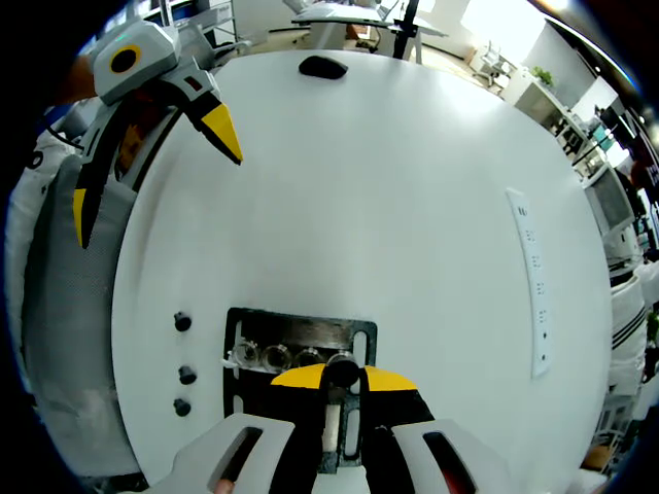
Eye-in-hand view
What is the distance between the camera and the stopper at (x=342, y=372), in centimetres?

Close to 12 centimetres.

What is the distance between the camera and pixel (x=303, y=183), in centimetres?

Close to 23 centimetres.

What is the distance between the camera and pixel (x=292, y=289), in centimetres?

Close to 20 centimetres.

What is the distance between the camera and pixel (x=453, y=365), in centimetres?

Close to 19 centimetres.

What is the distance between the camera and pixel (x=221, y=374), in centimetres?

Close to 17 centimetres.

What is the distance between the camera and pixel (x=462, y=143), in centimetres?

Close to 28 centimetres.

